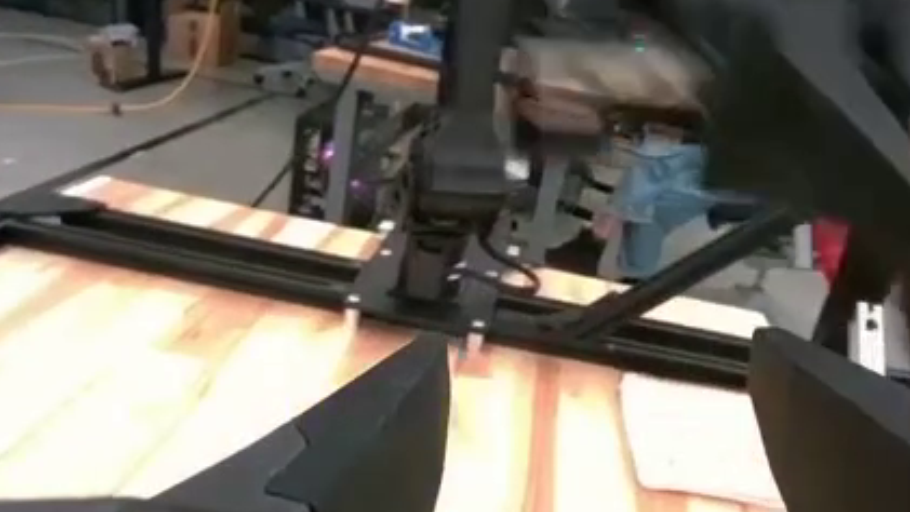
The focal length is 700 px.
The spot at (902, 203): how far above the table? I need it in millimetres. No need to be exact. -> 287mm
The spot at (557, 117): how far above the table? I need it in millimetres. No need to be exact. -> 275mm
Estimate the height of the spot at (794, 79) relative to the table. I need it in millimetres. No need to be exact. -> 304mm
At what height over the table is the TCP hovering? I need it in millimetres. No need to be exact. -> 264mm
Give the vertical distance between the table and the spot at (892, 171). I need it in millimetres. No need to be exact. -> 292mm
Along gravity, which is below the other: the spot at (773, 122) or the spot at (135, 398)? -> The spot at (135, 398)
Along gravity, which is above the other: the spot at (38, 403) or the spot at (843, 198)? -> The spot at (843, 198)
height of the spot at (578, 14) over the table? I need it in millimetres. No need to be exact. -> 305mm
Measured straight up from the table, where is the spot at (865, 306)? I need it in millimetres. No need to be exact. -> 97mm
